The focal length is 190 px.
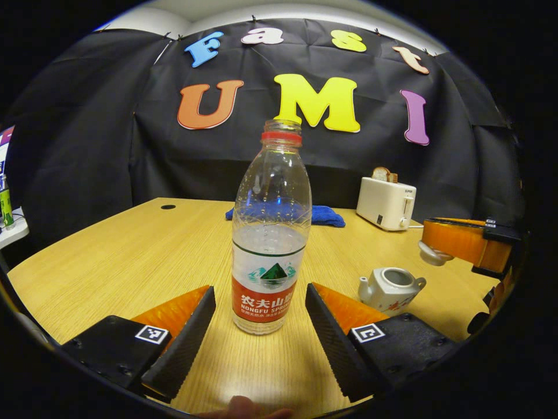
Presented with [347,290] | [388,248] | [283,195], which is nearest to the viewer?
[283,195]

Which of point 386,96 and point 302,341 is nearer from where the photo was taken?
point 302,341

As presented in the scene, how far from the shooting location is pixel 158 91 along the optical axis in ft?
1.852

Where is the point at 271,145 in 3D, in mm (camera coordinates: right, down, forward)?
(-5, -50, 121)

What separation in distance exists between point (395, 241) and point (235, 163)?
1.994 feet

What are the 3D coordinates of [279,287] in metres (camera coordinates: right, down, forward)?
(0.002, 0.065, 0.126)

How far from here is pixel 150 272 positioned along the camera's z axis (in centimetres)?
21.2

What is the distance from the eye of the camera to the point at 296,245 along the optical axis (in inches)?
4.78

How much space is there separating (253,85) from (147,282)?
801 mm

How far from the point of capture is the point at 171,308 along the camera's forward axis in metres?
0.090

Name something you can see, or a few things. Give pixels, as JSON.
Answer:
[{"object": "water bottle", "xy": [271, 233]}, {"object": "teapot lid", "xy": [432, 254]}]

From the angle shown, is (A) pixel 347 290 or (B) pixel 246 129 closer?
(A) pixel 347 290

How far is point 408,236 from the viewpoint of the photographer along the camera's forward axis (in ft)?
1.530

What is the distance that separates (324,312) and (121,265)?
0.985 feet

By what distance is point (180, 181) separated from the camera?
674mm

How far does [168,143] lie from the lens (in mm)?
634

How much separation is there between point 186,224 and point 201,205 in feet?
0.679

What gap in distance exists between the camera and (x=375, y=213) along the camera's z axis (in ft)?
1.724
